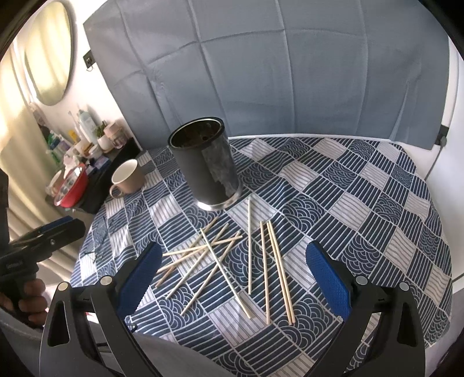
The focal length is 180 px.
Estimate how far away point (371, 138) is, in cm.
41.9
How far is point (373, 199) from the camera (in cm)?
30.8
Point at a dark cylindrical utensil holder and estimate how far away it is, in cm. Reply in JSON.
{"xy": [204, 162], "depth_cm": 29.9}
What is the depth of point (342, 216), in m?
0.309
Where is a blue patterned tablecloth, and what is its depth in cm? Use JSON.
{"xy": [362, 203], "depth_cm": 31.1}
